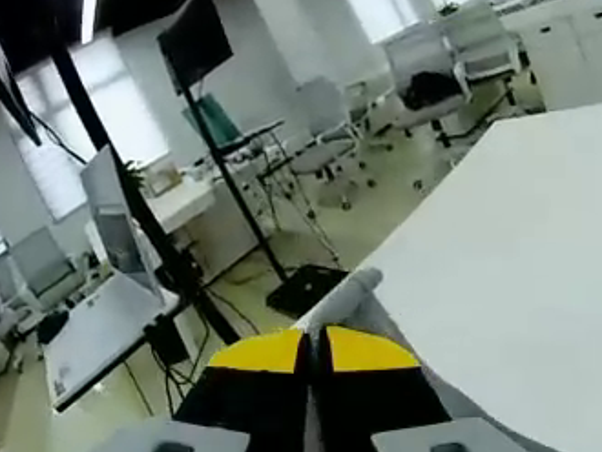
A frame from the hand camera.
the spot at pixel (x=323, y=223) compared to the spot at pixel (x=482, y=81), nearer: the spot at pixel (x=482, y=81)
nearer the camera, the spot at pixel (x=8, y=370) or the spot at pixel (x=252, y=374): the spot at pixel (x=252, y=374)
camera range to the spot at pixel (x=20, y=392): 2.46 m
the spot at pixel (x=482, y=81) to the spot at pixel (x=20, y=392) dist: 4.39 m
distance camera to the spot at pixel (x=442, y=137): 2.44 m
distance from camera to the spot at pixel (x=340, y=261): 2.30 m
